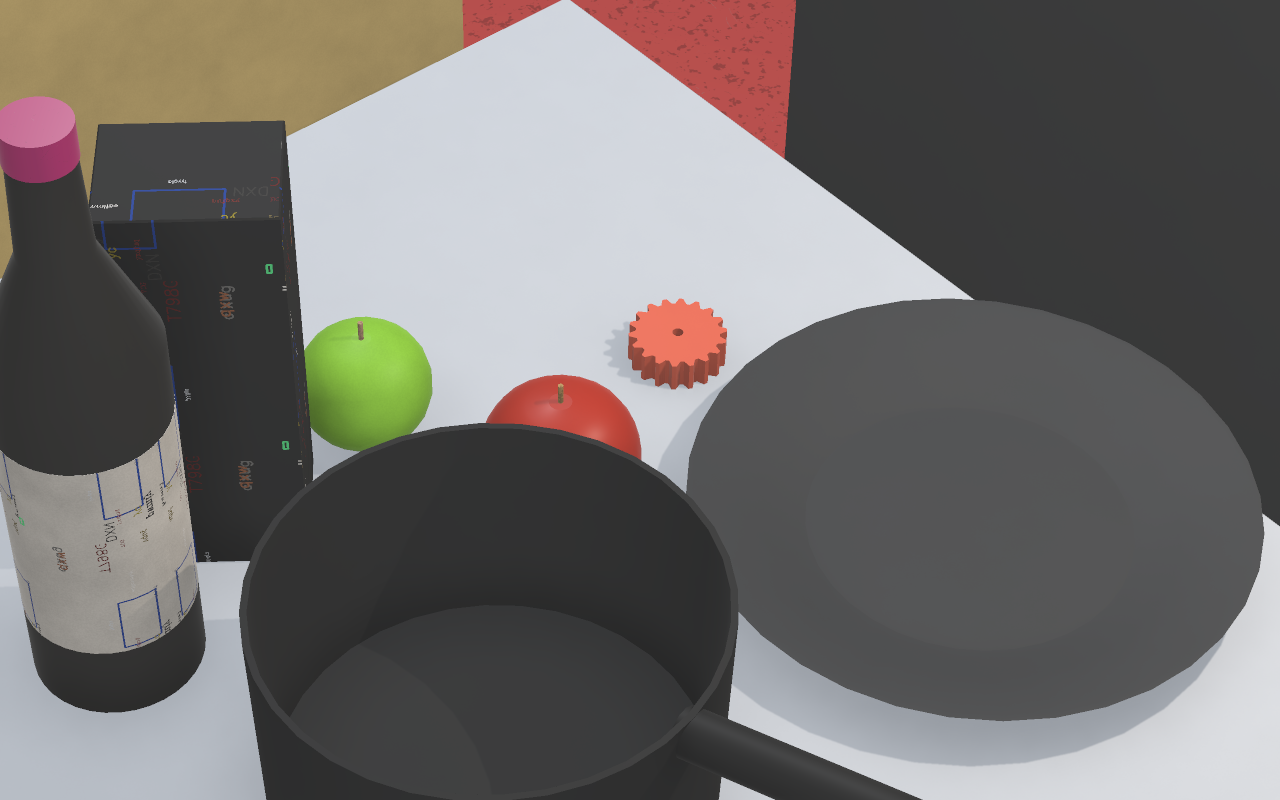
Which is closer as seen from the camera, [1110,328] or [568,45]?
[568,45]

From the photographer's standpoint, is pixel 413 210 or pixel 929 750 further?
pixel 413 210

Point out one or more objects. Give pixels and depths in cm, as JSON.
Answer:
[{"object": "bottle", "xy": [88, 442], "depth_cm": 113.8}, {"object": "pot", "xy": [504, 632], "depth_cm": 128.7}]

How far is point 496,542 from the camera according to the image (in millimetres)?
1270

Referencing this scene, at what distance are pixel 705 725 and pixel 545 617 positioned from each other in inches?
7.79

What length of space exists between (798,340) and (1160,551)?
203 millimetres

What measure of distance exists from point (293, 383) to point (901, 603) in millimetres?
293

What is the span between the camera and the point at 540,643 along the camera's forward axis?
128.3cm

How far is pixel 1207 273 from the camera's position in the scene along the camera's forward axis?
1612mm

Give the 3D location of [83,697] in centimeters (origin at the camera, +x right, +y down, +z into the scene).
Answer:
(-24.2, 12.9, 125.0)

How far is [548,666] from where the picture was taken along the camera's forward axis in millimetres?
1274

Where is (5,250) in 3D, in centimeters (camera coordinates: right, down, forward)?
(-35.3, -8.3, 160.3)

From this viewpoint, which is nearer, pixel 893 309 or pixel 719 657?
pixel 719 657

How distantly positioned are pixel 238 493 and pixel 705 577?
22.6 centimetres

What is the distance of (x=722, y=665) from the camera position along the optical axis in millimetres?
1133

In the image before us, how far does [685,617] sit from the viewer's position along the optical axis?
4.056 feet

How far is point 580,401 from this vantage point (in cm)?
130.1

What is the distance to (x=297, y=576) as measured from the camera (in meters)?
1.21
